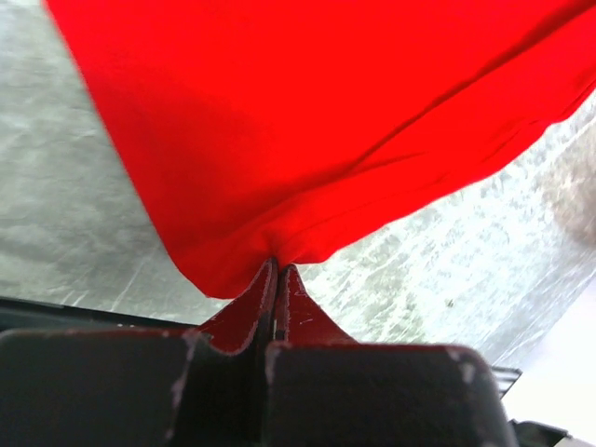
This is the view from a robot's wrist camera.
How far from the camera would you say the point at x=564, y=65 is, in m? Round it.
Somewhere near 0.23 m.
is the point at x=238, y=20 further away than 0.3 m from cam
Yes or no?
no
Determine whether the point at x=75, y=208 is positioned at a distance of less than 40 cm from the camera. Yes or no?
yes
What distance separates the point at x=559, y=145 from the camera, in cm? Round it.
Roughly 33 cm.
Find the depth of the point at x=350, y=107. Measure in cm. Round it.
About 19 cm from the camera.
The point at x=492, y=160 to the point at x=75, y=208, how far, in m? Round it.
Roughly 0.25 m in a straight line.
